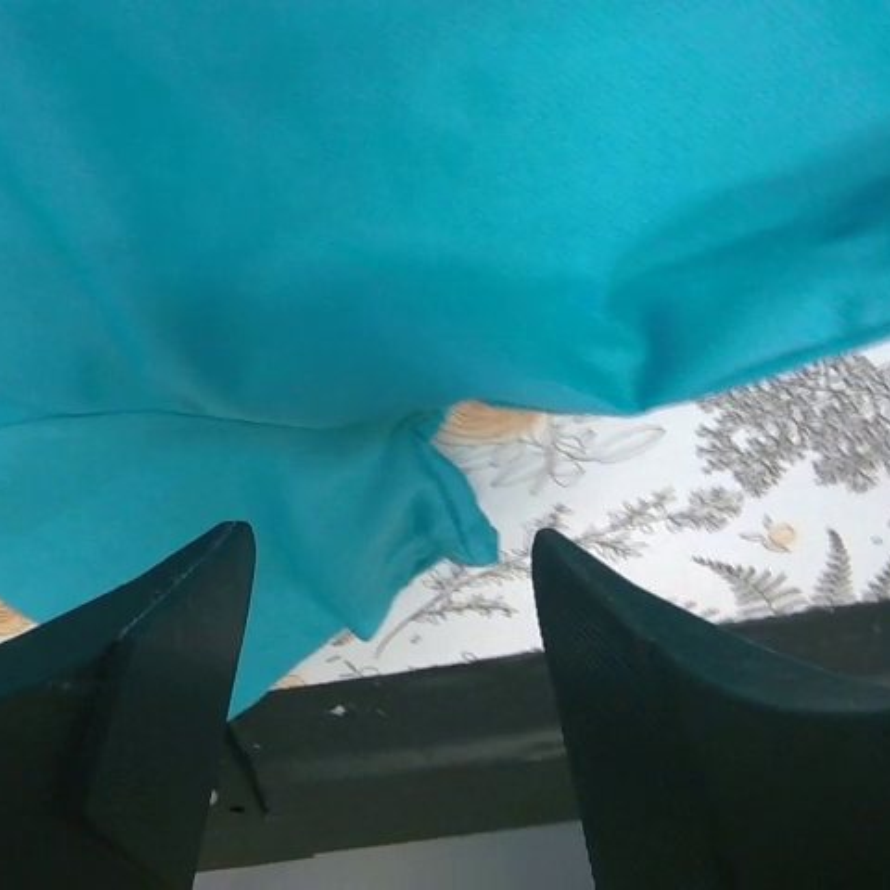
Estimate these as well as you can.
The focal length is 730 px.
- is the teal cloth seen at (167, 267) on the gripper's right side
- No.
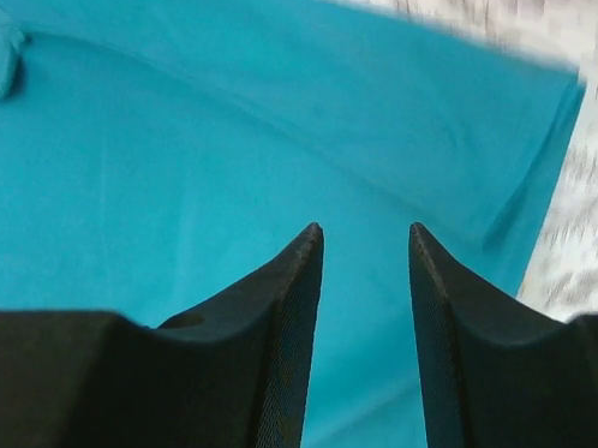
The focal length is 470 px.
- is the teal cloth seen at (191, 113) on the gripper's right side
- No.
